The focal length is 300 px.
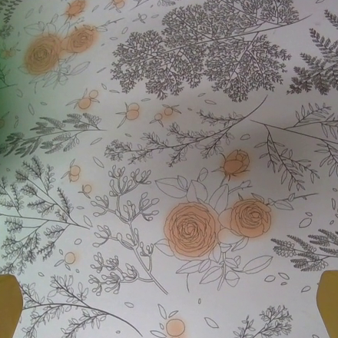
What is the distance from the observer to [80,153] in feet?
0.81

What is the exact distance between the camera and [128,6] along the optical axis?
27.4 cm

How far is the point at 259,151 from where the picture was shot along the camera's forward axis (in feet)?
0.69

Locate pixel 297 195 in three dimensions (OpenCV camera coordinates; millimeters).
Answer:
(85, 17, 197)

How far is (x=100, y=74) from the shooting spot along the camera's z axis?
26.3 cm

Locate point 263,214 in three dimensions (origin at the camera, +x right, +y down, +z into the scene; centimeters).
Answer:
(6.3, 3.0, 20.0)

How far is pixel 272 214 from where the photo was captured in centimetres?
19.8

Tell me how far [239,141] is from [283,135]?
3.0 centimetres

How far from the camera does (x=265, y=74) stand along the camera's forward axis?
0.733 feet

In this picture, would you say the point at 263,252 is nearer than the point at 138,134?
Yes

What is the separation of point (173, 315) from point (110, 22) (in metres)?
0.25

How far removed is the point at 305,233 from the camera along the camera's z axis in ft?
0.62

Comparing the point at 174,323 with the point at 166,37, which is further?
the point at 166,37

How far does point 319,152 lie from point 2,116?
0.898 feet

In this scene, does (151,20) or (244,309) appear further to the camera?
(151,20)

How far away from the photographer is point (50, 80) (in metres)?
0.28

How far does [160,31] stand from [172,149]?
10.9cm
